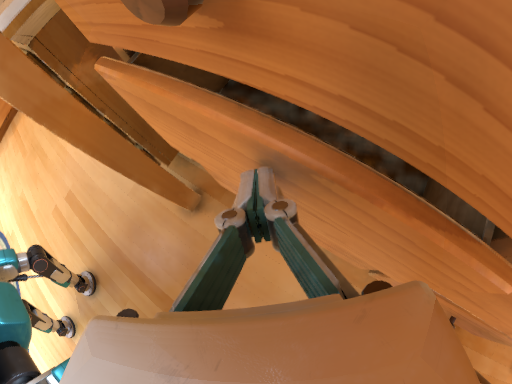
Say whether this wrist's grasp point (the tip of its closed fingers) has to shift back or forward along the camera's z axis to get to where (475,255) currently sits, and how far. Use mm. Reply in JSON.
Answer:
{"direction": "back", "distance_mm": 75}

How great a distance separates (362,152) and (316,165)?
23.0cm

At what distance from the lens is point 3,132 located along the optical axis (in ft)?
4.078

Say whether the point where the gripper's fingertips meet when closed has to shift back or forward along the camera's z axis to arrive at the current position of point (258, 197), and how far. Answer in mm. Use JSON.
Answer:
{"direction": "back", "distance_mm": 33}

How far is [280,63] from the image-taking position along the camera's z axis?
0.304 ft

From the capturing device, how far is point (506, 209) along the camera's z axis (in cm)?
6.7

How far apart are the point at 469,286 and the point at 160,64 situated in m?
0.390

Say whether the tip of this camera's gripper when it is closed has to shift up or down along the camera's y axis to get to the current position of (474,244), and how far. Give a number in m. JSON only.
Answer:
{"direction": "down", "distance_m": 0.031}

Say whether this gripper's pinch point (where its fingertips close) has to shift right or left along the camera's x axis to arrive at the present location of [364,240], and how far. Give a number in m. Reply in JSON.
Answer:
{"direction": "right", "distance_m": 0.096}

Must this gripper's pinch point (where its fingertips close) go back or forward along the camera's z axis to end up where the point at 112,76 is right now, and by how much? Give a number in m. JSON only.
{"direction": "forward", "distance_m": 0.026}

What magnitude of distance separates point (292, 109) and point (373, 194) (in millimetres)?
275

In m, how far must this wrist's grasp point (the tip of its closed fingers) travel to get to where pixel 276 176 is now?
0.026

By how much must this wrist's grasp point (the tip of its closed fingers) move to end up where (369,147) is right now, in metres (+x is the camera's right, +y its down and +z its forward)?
(0.163, -0.065, 0.152)

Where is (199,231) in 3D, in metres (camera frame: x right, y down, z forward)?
(-0.173, 0.121, 0.725)

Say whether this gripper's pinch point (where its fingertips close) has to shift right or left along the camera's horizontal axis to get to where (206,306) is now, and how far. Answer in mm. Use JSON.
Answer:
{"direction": "left", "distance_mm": 23}

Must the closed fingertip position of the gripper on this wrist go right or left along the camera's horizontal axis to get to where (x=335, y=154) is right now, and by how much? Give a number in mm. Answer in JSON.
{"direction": "right", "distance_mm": 42}

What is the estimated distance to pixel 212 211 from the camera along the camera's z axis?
0.737m

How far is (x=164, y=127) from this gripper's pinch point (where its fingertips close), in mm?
183

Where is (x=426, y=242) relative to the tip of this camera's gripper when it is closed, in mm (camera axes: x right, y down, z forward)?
(98, 30, -55)

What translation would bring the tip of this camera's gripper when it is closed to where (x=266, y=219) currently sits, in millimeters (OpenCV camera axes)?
(3, 15, -45)
